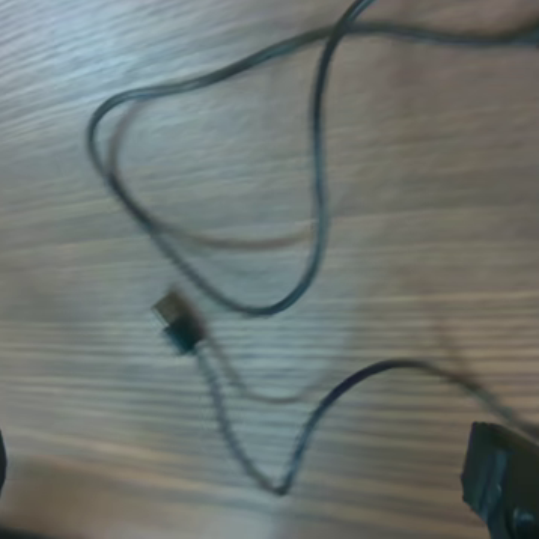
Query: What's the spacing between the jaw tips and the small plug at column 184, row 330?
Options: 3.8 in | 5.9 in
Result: 5.9 in
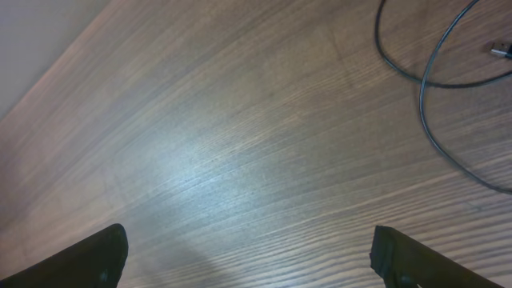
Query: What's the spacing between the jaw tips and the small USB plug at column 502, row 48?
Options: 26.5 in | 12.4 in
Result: 12.4 in
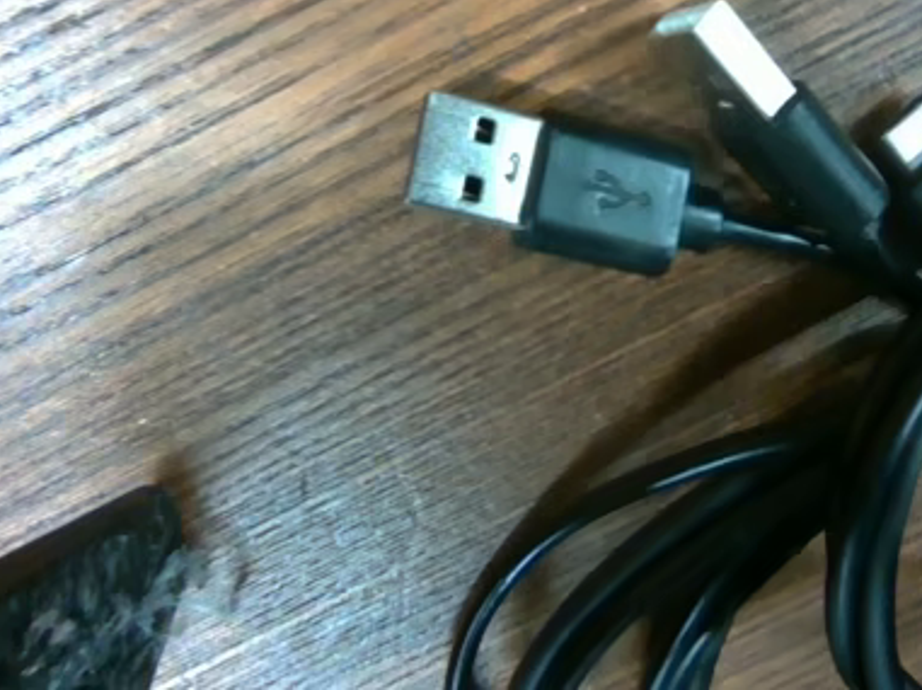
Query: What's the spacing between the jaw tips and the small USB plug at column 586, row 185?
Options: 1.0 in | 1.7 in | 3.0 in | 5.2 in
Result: 1.7 in
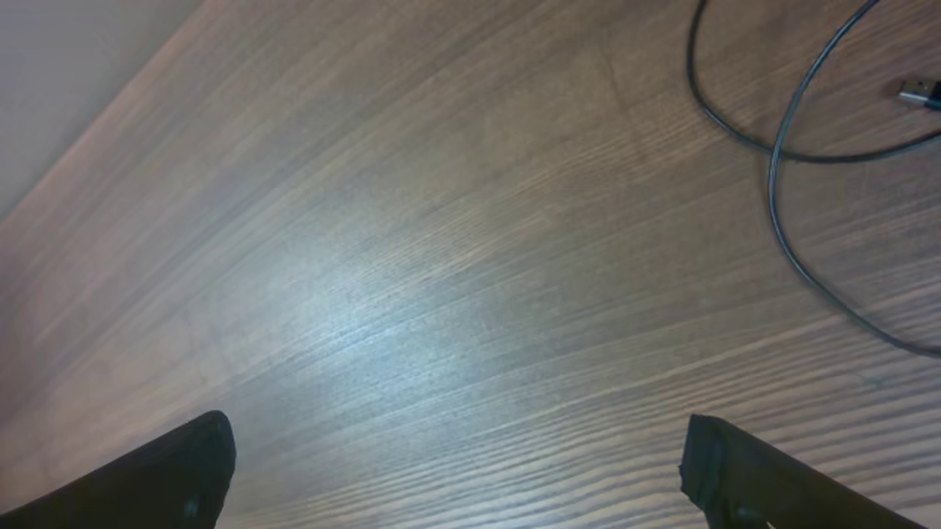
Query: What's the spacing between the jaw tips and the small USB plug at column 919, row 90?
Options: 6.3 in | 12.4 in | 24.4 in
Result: 12.4 in
